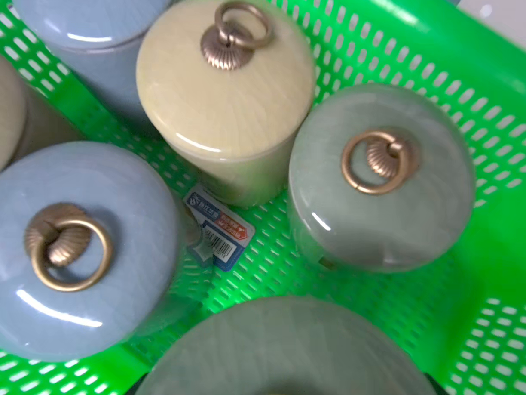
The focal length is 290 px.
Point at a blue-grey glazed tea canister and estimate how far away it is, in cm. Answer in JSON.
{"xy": [86, 269], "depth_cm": 10.0}
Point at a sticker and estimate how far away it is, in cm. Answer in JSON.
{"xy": [229, 232], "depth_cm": 20.1}
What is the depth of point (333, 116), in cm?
12.4
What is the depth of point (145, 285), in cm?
10.6
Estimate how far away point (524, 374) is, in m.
0.142
